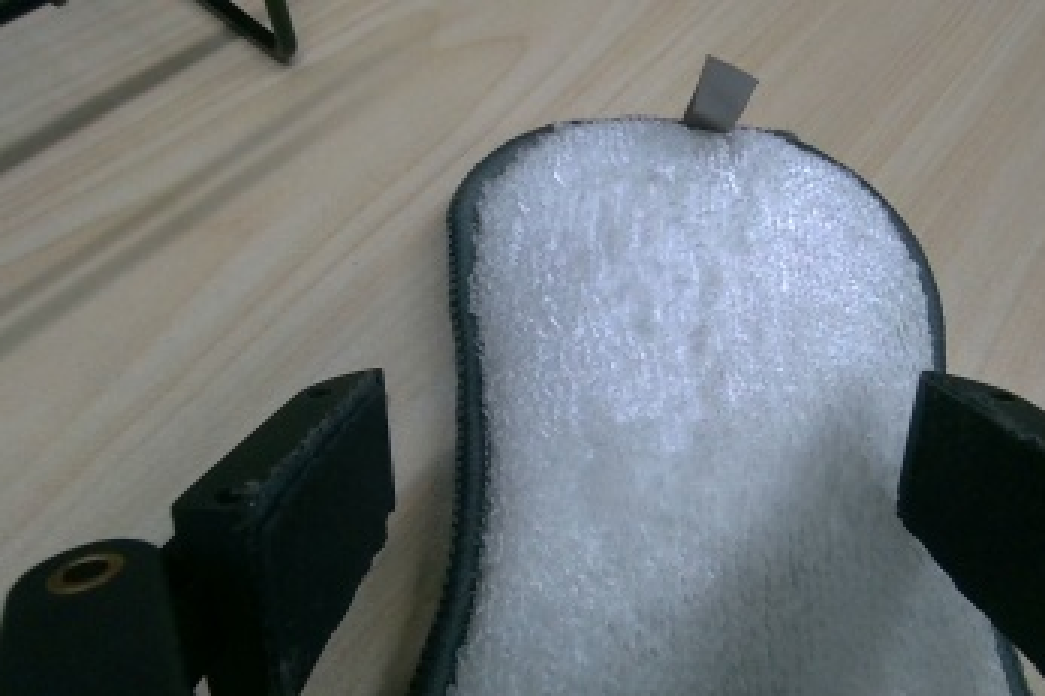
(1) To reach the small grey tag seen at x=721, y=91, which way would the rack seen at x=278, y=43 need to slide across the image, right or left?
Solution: Right
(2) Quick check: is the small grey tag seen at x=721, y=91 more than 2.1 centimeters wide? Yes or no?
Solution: No
